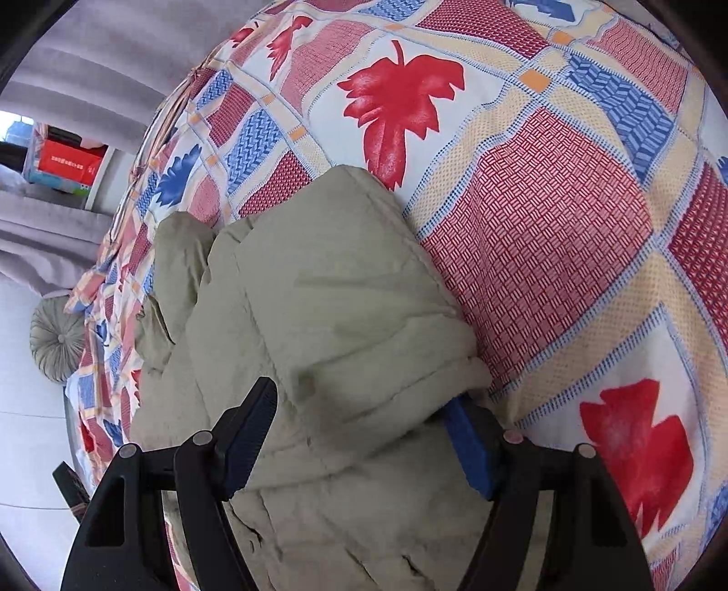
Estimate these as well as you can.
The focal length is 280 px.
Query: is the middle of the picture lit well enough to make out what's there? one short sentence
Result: yes, the middle is lit well enough to see things clearly.
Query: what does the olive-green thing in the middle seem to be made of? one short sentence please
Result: it seems to be made of soft fabric.
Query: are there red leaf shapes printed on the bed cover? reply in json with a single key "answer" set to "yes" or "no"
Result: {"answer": "yes"}
Query: Judging from the image, how far is the point at (271, 112) from the quilt at (546, 218)? Report lengths in centimeters. A rough figure will do.
Result: 33
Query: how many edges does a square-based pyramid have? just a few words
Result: eight edges
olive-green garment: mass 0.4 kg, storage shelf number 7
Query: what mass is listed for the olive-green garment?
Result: 0.4 kg
